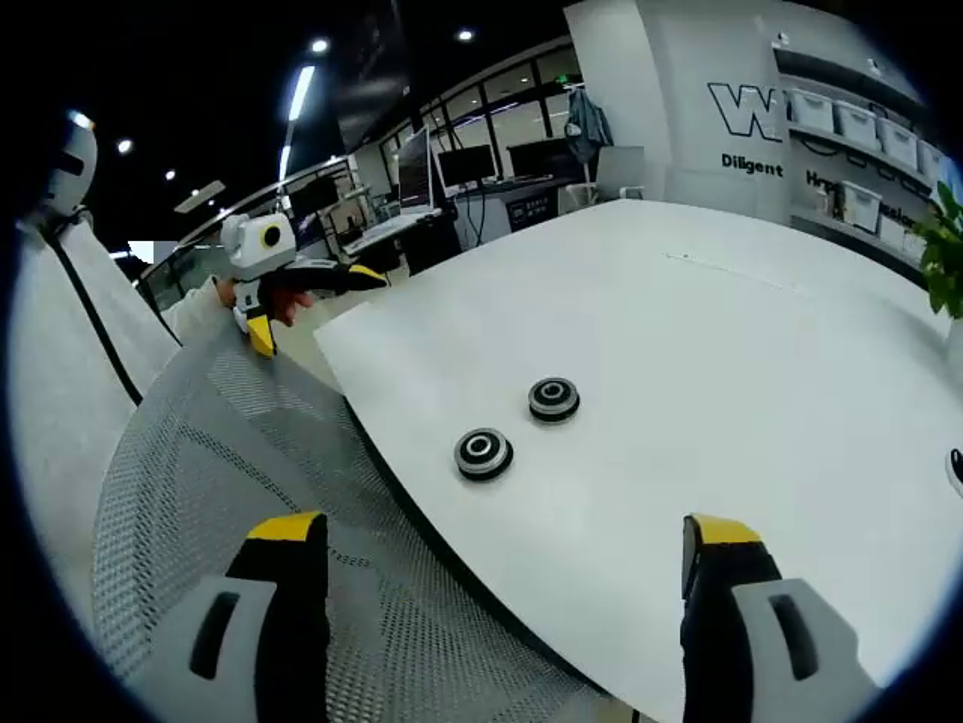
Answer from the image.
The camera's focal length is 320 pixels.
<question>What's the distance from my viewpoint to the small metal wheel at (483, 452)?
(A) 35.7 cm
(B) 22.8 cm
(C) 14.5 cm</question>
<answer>B</answer>
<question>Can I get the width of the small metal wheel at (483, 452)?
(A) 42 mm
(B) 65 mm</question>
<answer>A</answer>
